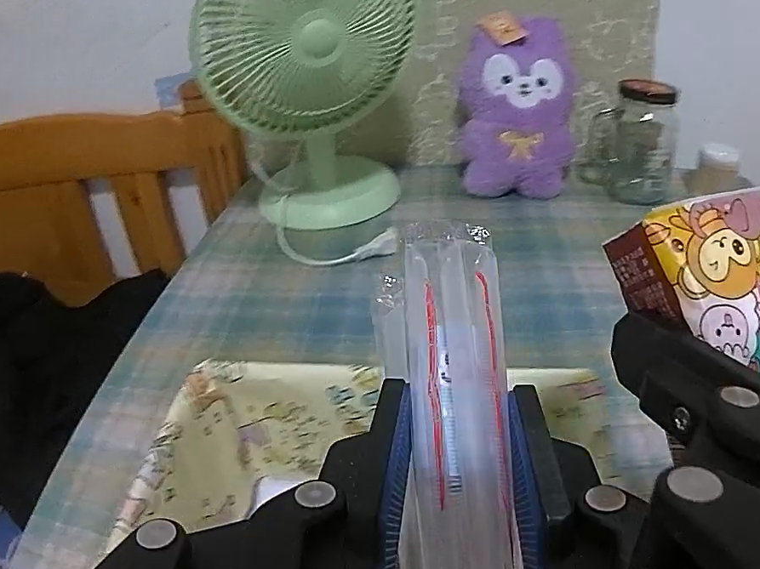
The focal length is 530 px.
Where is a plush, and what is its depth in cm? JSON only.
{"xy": [516, 90], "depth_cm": 56.9}
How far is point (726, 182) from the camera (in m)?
0.587
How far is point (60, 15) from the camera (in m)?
0.549
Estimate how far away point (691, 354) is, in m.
0.095
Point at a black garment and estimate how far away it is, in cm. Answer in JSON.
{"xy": [33, 359], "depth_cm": 58.4}
